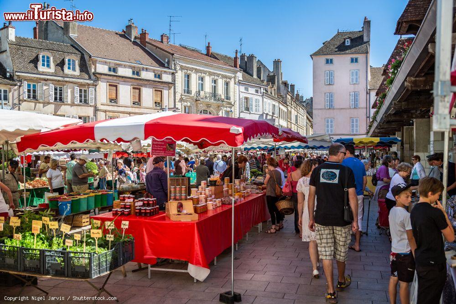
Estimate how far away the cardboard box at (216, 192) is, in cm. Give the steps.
Edges: (217, 185), (217, 198)
Physical size ≈ 23.4 cm
Size in the image = 198 − 185 = 13 px
Focal length ≈ 400 px
Depth = focal length × physical size ÷ size in the image = 400 × 23.4 ÷ 13 = 720.0 cm
